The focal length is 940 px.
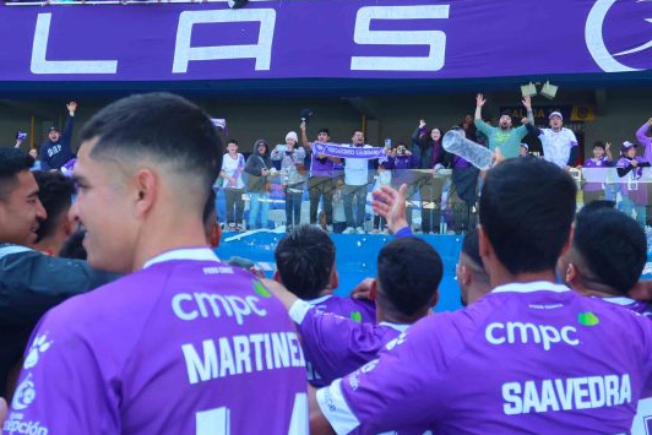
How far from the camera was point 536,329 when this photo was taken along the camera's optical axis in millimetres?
2330

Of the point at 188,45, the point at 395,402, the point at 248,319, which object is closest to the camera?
the point at 248,319

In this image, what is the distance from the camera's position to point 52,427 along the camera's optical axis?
1.58m

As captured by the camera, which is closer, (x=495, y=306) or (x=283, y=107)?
(x=495, y=306)

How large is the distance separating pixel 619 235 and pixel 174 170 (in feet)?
5.88

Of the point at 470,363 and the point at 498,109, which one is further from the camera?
the point at 498,109

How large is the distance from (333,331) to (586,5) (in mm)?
16276

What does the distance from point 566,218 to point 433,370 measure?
0.56m

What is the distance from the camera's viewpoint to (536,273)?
2.44 meters

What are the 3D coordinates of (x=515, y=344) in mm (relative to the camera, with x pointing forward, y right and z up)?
(2292, 467, -314)

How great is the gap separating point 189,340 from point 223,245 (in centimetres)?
1396

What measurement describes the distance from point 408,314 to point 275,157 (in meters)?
15.2

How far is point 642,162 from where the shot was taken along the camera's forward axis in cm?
1614

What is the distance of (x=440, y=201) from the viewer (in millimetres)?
14764

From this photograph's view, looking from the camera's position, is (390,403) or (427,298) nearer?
(390,403)

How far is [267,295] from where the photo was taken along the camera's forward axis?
1988mm

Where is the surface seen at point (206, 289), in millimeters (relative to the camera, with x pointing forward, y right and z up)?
(1834, -233, -141)

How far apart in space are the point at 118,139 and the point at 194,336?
1.47ft

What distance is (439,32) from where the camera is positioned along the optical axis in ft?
62.6

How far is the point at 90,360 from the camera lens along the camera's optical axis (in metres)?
1.63

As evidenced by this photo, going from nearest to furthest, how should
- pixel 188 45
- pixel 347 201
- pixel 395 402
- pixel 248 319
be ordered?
pixel 248 319, pixel 395 402, pixel 347 201, pixel 188 45

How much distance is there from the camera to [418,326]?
2.34 meters

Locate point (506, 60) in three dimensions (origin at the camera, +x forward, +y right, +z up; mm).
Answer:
(18560, 3592, 3113)
